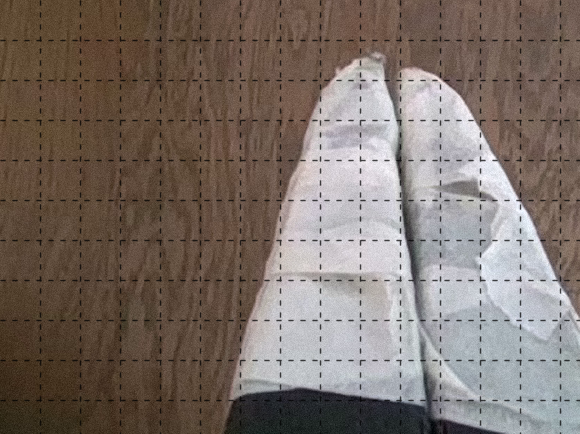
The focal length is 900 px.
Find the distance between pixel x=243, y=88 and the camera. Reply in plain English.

It's 624 mm away.

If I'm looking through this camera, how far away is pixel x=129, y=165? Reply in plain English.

The camera is 623 mm from pixel x=129, y=165.

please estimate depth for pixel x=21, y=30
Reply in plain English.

Pixel x=21, y=30 sits about 628 mm away.

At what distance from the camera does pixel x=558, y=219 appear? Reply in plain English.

It's about 619 mm away.

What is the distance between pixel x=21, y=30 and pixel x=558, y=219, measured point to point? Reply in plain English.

Straight line: 396 mm.

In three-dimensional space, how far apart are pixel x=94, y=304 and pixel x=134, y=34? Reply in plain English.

I get 189 mm.

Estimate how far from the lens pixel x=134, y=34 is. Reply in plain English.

626 mm, roughly.

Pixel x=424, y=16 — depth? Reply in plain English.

Around 624 mm.

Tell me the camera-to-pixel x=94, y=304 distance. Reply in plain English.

Depth: 621 mm.

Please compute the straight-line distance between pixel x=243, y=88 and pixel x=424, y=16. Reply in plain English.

Roughly 137 mm.

